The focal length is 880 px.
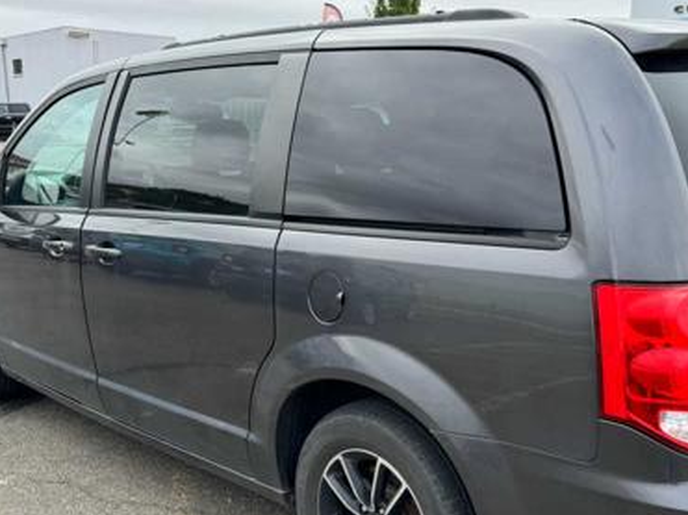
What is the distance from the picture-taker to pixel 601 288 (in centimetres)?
197

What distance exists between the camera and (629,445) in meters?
1.95

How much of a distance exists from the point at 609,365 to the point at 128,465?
2.78m

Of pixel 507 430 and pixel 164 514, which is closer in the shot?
pixel 507 430

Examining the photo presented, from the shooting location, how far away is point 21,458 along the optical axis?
4265mm

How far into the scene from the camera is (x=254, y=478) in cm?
303

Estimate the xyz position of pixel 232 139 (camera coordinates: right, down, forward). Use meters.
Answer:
(-0.37, -0.39, 3.08)

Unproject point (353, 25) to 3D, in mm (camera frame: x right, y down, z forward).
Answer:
(35, -737, 2884)

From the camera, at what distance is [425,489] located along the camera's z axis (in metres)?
2.36

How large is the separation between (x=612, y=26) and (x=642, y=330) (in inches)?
32.8

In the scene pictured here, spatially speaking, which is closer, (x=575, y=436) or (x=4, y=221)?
(x=575, y=436)

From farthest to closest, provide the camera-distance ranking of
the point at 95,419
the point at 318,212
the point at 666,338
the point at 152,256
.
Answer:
the point at 95,419 → the point at 152,256 → the point at 318,212 → the point at 666,338

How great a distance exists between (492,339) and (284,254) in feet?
2.68

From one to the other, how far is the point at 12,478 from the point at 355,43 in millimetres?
2564

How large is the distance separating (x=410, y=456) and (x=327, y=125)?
3.39 ft

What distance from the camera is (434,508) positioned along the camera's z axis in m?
2.34

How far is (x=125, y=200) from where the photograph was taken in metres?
3.51

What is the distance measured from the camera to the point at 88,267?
11.8 feet

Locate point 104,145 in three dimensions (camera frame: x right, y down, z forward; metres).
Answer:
(-0.95, -0.44, 3.70)

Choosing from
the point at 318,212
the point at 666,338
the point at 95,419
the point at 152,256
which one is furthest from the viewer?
the point at 95,419

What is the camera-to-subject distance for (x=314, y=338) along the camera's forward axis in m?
2.62

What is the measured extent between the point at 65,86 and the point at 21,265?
2.73ft
